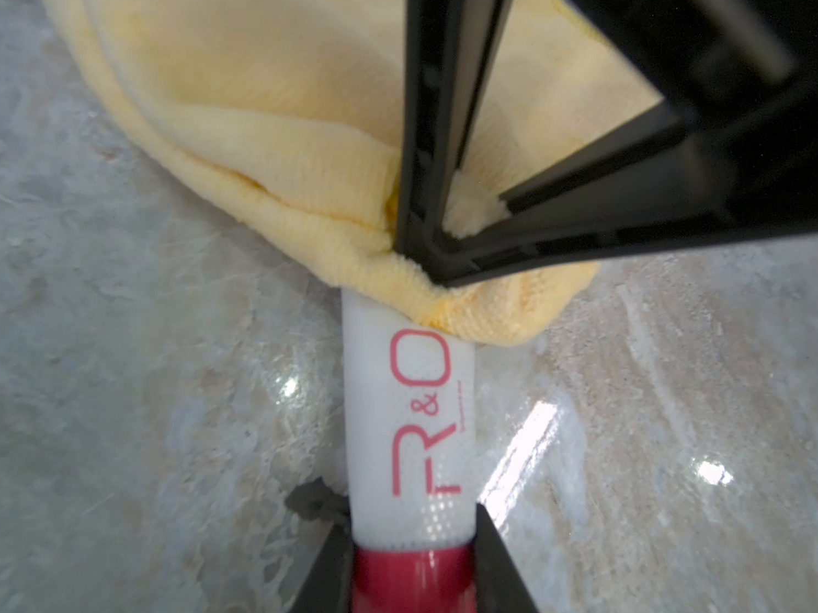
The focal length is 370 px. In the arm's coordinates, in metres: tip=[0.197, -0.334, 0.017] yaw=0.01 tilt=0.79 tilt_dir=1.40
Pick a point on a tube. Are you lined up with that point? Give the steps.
Tube: pixel (409, 419)
Going straight down, the gripper lands at: (416, 514)
Gap right in the image ≈ -0.005 m
Gap up in the image ≈ 0.022 m
Image right, in the arm's axes = (cos(yaw), sin(yaw)) = (cos(0.01), sin(0.01)) = (1.000, 0.010)
Image up, in the arm's axes = (-sin(yaw), cos(yaw)) = (-0.010, 1.000)
Move = gap right × image right + gap up × image up = -0.005 × (1.000, 0.010) + 0.022 × (-0.010, 1.000) = (-0.005, 0.022) m
Goal = tip + move = (0.197, -0.334) + (-0.005, 0.022) = (0.192, -0.312) m
Distance to move = √((-0.005)² + 0.022²) = 0.023 m
Lined up (within 0.02 m)? 0.023 ≥ 0.02, so no
